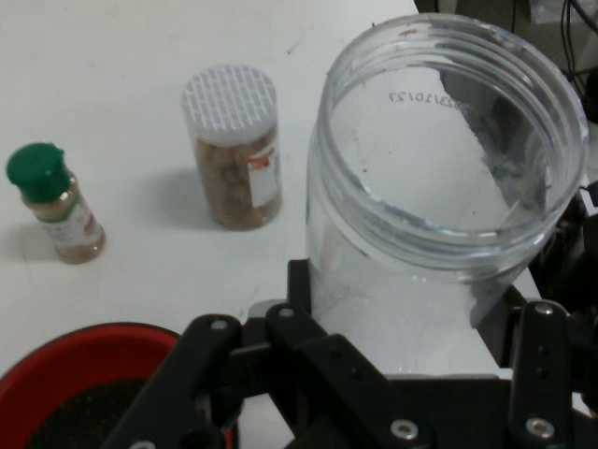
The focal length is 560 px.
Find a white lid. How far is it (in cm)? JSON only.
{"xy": [229, 100], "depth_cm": 37.9}
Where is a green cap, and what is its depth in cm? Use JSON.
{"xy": [35, 168], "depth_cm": 37.1}
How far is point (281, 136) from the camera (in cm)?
52.2
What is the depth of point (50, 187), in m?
0.38
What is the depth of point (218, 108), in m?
0.38
